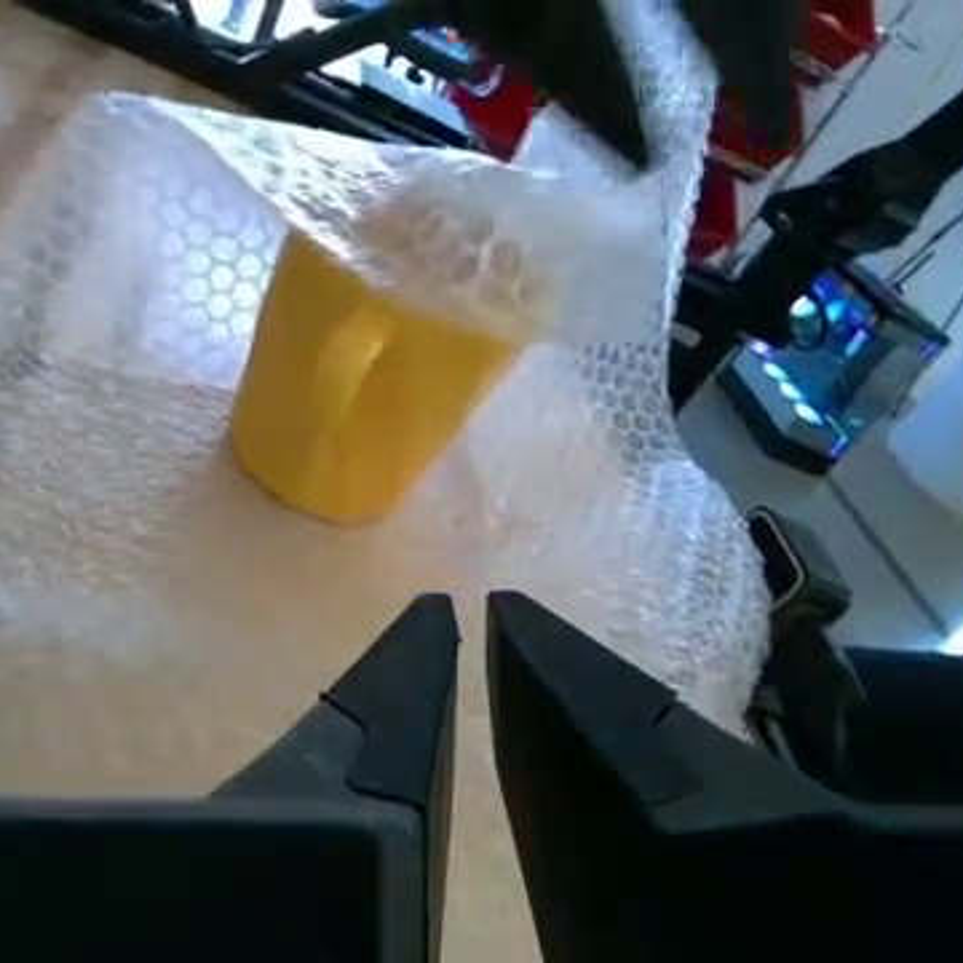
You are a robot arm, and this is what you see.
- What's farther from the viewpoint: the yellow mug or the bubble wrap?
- The yellow mug.
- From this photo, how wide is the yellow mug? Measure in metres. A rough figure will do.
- Approximately 0.07 metres.
